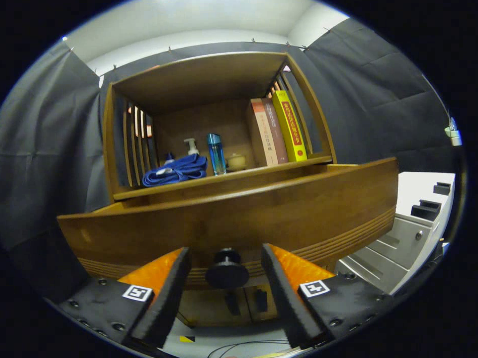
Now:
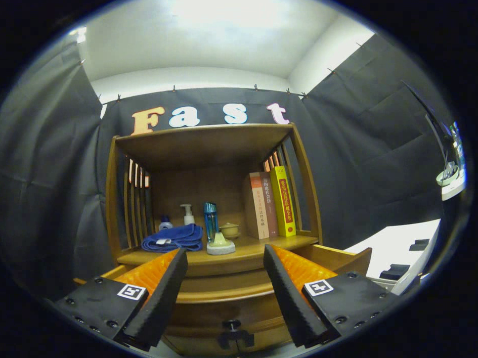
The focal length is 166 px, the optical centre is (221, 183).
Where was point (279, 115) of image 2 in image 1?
hidden
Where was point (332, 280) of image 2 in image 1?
on the gripper
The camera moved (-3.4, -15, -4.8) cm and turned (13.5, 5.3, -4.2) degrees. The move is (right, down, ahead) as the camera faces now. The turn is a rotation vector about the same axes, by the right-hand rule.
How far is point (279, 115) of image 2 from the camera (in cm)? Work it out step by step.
Same point in image 1: hidden, so can't triangulate
Depth by eye ≈ 113.4 cm
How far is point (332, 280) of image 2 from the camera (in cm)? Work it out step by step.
Same point in image 1: it moves with the camera, so can't triangulate
Depth by eye ≈ 6.3 cm
